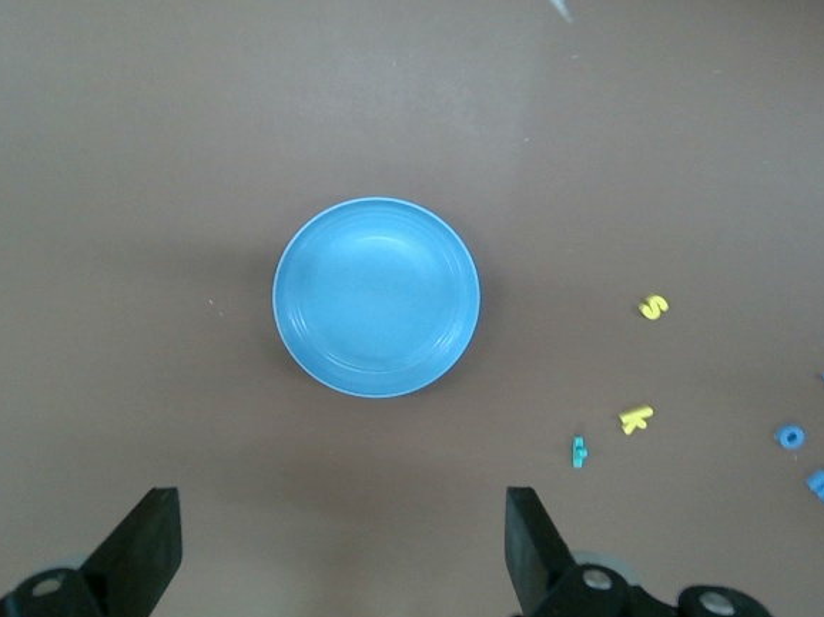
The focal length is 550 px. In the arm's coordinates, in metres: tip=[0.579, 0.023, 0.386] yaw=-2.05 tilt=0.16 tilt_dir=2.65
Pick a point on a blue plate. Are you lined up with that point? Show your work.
Blue plate: pixel (377, 281)
Spot straight below the gripper: (369, 258)
Offset right in the image ≈ 0.007 m
Offset up in the image ≈ -0.024 m
Image right, in the arm's axes = (cos(yaw), sin(yaw)) = (cos(-2.05), sin(-2.05)) = (-0.461, -0.887)
Image up, in the arm's axes = (-sin(yaw), cos(yaw)) = (0.887, -0.461)
Move = offset right * image right + offset up * image up = 0.007 * (-0.461, -0.887) + (-0.024) * (0.887, -0.461) = (-0.025, 0.005) m
Goal = tip + move = (0.579, 0.023) + (-0.025, 0.005) = (0.554, 0.028) m
Length of the move = sqrt((-0.025)^2 + 0.005^2) = 0.025 m
Lined up (within 0.02 m)? 0.025 >= 0.02, so no
